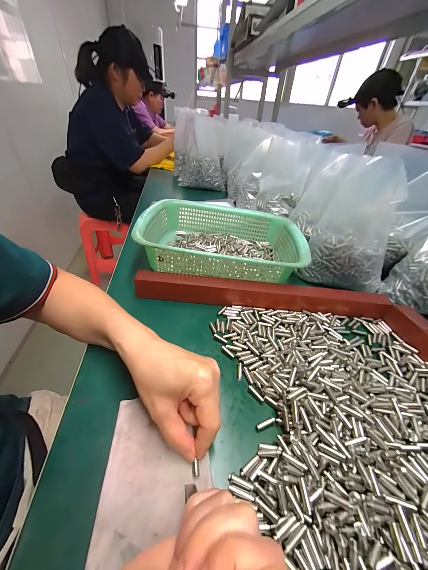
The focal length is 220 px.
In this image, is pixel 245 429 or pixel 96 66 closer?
pixel 245 429

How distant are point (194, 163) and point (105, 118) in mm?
528

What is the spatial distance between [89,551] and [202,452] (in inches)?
3.61

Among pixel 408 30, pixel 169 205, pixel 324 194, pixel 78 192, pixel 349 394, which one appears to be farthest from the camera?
pixel 78 192

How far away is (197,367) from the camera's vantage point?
0.189 m

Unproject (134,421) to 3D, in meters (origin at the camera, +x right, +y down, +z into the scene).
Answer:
(-0.077, 0.133, 0.212)

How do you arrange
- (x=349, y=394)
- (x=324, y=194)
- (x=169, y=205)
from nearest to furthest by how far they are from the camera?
1. (x=349, y=394)
2. (x=324, y=194)
3. (x=169, y=205)

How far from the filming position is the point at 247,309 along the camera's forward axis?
34.5 centimetres

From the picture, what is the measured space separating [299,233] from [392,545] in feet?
1.292

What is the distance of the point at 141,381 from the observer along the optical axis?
19.2 cm

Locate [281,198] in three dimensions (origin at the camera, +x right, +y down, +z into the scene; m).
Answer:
(0.164, -0.210, 0.530)

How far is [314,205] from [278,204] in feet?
0.315

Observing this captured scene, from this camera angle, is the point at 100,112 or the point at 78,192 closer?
the point at 100,112

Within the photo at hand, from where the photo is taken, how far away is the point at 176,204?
19.41 inches

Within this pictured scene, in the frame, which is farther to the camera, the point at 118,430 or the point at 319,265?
the point at 319,265

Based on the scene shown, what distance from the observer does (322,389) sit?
0.228 meters

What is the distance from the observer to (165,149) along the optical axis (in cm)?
117.1

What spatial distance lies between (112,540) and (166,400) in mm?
92

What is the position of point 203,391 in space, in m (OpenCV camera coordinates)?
(-0.009, 0.086, 0.178)

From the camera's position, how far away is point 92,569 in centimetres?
14.3

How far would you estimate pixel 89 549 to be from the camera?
0.149 meters

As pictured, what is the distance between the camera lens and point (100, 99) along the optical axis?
0.930 metres

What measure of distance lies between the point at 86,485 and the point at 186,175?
862 millimetres
